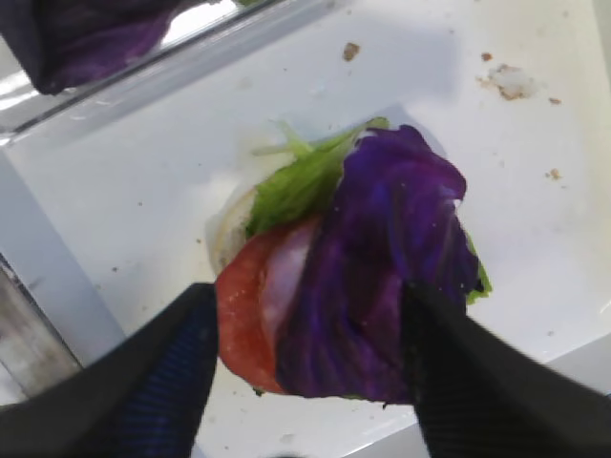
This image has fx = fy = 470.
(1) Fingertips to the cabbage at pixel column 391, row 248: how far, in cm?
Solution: ~4 cm
